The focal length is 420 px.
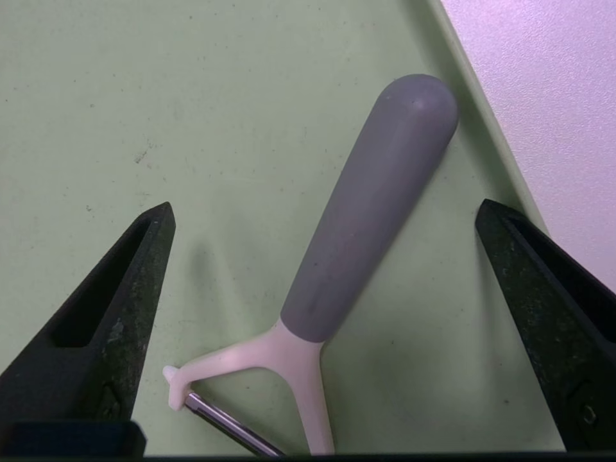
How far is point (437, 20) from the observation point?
0.122 meters

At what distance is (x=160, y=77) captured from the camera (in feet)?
0.482

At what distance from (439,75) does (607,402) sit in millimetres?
95

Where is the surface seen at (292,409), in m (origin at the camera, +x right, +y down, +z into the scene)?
(-0.006, 0.065, 0.151)

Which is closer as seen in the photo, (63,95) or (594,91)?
(594,91)

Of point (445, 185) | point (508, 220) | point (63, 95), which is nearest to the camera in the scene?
point (508, 220)

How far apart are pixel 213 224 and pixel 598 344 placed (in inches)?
4.57

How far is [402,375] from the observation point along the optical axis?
0.142m

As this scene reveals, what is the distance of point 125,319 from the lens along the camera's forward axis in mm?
83

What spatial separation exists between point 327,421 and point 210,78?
0.127 meters

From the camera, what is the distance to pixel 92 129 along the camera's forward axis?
0.155 m

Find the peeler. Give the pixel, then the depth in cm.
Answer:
[367,205], 12.1 cm

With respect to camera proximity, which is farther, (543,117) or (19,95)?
(19,95)

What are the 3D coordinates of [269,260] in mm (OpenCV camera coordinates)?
(-14, 10, 147)

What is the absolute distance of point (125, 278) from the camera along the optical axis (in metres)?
0.089

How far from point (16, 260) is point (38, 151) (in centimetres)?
4.9

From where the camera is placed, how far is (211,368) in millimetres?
150

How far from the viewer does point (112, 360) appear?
7.7 centimetres
